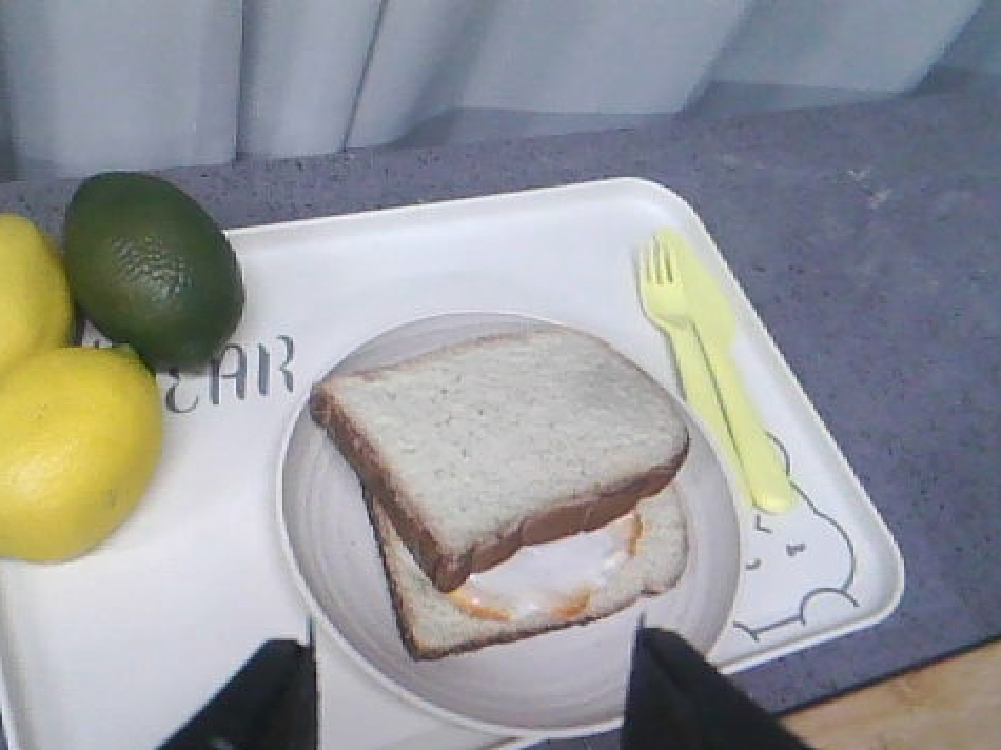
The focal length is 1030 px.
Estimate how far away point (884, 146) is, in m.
0.643
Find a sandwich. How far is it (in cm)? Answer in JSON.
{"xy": [515, 458], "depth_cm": 40.8}
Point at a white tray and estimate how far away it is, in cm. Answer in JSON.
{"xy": [112, 643], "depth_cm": 38.0}
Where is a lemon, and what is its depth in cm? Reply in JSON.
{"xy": [51, 462], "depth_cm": 35.2}
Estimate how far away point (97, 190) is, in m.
0.405
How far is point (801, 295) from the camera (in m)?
0.563
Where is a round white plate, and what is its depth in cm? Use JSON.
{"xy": [557, 683], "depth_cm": 41.6}
